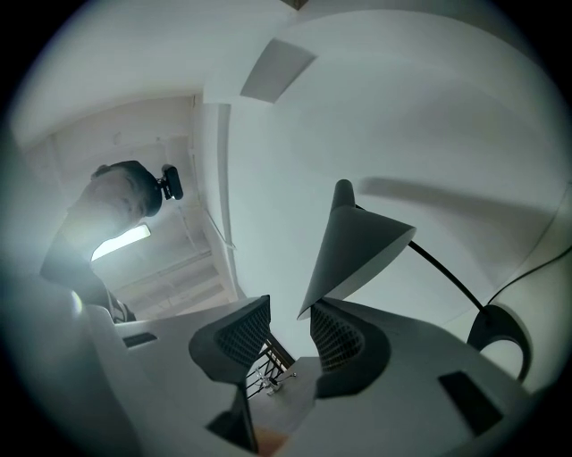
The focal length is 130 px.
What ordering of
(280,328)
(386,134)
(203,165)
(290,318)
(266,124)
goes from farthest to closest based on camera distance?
(280,328)
(203,165)
(290,318)
(266,124)
(386,134)

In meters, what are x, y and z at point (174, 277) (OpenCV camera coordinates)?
(-2.575, 1.024, 2.362)

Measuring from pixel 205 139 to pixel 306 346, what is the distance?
1908 mm

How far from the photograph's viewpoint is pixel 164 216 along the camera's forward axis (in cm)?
156.6

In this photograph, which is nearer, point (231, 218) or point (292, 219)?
point (292, 219)

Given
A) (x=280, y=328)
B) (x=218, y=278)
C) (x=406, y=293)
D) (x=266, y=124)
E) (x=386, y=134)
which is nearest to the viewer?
(x=386, y=134)

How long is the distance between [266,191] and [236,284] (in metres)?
1.785

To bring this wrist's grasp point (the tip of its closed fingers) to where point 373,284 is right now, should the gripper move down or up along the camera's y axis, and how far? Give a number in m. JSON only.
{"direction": "down", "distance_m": 0.110}

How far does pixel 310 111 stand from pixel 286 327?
1.435 meters

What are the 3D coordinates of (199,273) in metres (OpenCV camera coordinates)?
(-2.343, 1.095, 3.002)

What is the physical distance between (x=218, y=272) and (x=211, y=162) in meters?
3.250

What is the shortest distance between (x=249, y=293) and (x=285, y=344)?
0.811m

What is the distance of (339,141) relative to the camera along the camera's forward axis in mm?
299

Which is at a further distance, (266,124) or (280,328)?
(280,328)

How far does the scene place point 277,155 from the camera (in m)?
0.473

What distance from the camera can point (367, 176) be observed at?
0.932 ft

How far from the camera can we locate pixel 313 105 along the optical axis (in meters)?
0.301

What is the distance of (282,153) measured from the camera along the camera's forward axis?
0.451 metres

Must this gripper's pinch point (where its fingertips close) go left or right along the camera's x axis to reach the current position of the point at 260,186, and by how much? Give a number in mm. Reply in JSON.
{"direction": "left", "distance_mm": 140}

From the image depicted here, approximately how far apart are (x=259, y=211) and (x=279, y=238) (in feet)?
0.613

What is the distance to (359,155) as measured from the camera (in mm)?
279

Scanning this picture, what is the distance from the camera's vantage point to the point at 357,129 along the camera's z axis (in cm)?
25.5

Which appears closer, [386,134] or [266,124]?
[386,134]

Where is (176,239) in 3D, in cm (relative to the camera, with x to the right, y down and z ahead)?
(-202.7, 15.4, 197.2)

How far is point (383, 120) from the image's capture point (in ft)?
0.680

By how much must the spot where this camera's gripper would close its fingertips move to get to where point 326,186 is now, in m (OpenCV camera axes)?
(0.110, -0.184, 0.269)

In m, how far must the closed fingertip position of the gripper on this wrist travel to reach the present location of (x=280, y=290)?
0.844
